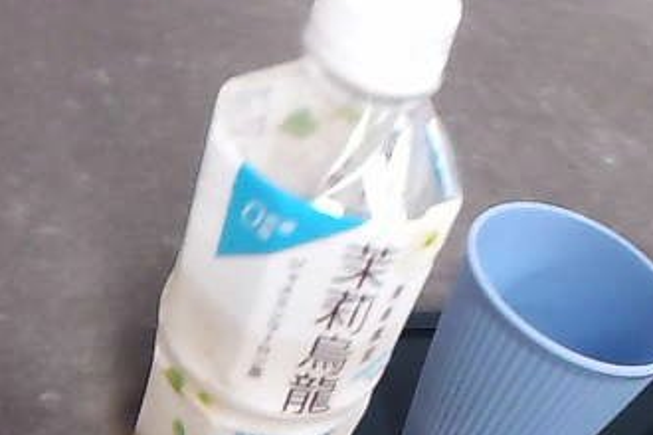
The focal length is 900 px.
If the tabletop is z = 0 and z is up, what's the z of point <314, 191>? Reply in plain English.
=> It's 17.4 cm up.
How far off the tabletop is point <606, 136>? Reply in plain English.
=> Its height is 0.0 cm.
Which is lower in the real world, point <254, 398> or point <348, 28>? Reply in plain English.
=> Point <254, 398> is lower.
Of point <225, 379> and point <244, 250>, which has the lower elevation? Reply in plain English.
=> It's point <225, 379>.
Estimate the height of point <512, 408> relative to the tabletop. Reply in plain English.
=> Its height is 8.0 cm.
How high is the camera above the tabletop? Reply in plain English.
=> The camera is at 28.9 cm.
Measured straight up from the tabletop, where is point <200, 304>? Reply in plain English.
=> It's 12.7 cm up.
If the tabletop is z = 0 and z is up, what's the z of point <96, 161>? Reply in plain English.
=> It's 0.0 cm up.
